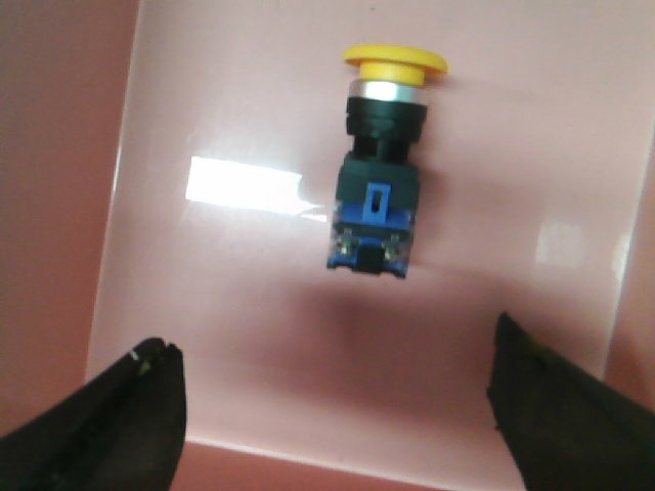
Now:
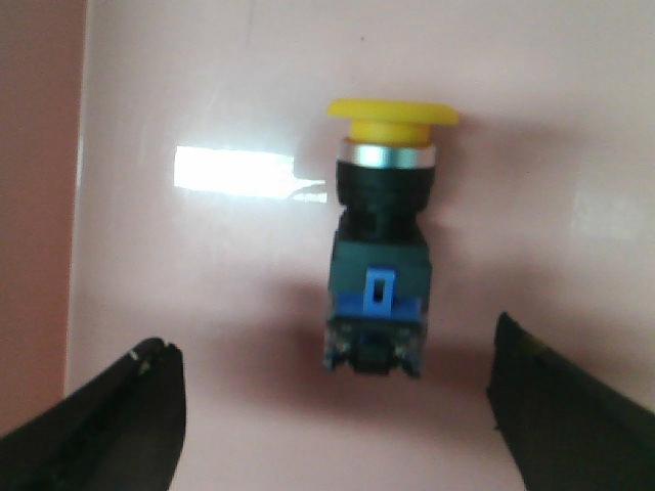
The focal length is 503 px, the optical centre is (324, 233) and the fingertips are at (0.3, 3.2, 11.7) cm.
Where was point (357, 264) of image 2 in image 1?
[360, 178]
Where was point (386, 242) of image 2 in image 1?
[383, 162]
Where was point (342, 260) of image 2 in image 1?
[348, 175]
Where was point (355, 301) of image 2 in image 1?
[356, 211]
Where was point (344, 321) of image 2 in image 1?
[346, 226]
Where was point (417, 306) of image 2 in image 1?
[406, 217]
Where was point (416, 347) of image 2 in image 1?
[404, 255]
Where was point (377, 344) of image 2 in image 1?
[372, 247]
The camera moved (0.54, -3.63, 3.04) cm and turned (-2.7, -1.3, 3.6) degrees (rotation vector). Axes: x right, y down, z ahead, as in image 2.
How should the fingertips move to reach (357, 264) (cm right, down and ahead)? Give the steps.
In image 1: (360, 178)
Lens distortion: small
With the camera's turn undone = (360, 178) rotated by (2.7, 1.3, -3.6) degrees = (367, 151)
Disparity in y = 151 - 264 = -113 px
Pixels from centre = 151 - 233 = -82 px
Depth = (focal length * move down - pixels from centre * move ahead) / disparity = (503 * (-3.63) - (-82) * 3.04) / (-113) = (-1825.89 - (-249.28)) / (-113) = -1576.61 / (-113) = 14.0 cm
Right of the camera = (x - centre x) * depth / focal length = (357 - 324) * 14.0 / 503 = 0.9 cm
Down from the camera = (y - centre y) * depth / focal length = (264 - 233) * 14.0 / 503 = 0.9 cm
Offset = (right, down, depth) - fingertips = (0.9, 0.9, 14.0) - (0.3, 3.2, 11.7) = (0.6, -2.3, 2.3) cm
Is that point where the fingertips would close? no
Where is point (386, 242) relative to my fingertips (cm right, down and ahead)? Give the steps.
In image 1: (383, 162)
Lens distortion: small
With the camera's turn undone = (383, 162) rotated by (2.7, 1.3, -3.6) degrees = (390, 133)
Disparity in y = 133 - 242 = -109 px
Pixels from centre = 133 - 233 = -100 px
Depth = (focal length * move down - pixels from centre * move ahead) / disparity = (503 * (-3.63) - (-100) * 3.04) / (-109) = (-1825.89 - (-304)) / (-109) = -1521.89 / (-109) = 14.0 cm
Right of the camera = (x - centre x) * depth / focal length = (386 - 324) * 14.0 / 503 = 1.7 cm
Down from the camera = (y - centre y) * depth / focal length = (242 - 233) * 14.0 / 503 = 0.3 cm
Offset = (right, down, depth) - fingertips = (1.7, 0.3, 14.0) - (0.3, 3.2, 11.7) = (1.4, -2.9, 2.3) cm
Is that point where the fingertips would close? no
